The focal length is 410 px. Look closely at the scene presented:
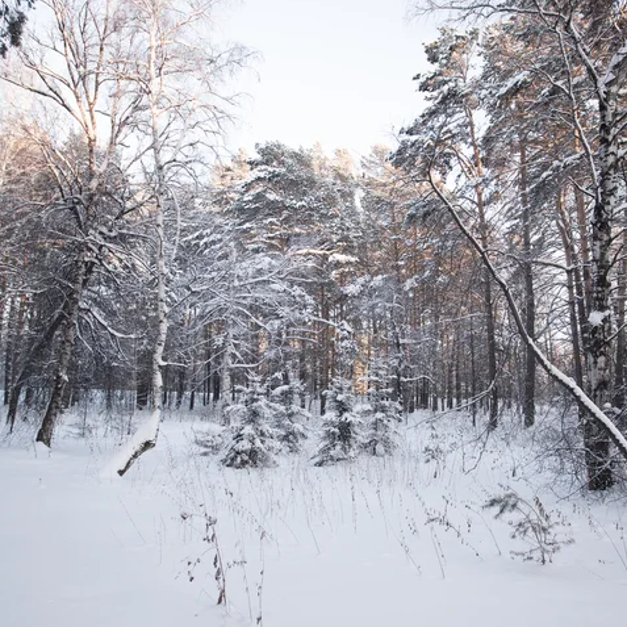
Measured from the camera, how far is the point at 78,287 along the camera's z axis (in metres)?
9.05

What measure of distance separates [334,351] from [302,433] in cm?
1194

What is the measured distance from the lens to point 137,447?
7286mm

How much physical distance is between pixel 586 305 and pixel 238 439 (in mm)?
8958

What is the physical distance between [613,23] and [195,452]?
10593mm

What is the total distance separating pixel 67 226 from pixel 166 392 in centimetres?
2553

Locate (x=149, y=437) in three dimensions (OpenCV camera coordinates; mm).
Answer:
(-3193, 2400, 7618)

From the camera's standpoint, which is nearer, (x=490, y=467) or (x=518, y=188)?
(x=490, y=467)

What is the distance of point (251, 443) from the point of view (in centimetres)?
803

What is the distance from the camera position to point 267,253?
50.4ft

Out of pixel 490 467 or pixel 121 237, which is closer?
pixel 490 467

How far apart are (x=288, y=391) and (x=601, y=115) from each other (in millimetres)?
8142

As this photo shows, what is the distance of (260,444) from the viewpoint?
8.05 meters

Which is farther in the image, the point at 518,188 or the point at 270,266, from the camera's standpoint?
the point at 270,266

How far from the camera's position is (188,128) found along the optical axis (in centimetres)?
948

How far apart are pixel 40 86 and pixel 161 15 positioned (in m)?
3.22

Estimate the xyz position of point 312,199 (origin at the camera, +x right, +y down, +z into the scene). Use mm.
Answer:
(-104, -4843, 17497)

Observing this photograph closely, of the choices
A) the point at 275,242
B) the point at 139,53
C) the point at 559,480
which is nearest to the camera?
the point at 559,480

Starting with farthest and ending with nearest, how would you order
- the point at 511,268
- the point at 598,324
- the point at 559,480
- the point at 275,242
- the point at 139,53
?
the point at 275,242 > the point at 511,268 > the point at 139,53 > the point at 559,480 > the point at 598,324

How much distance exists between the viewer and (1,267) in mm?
17102

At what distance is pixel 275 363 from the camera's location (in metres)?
17.5

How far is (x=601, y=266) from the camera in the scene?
15.9ft

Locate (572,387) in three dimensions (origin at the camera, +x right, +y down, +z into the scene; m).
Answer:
(2.04, 0.59, 3.29)
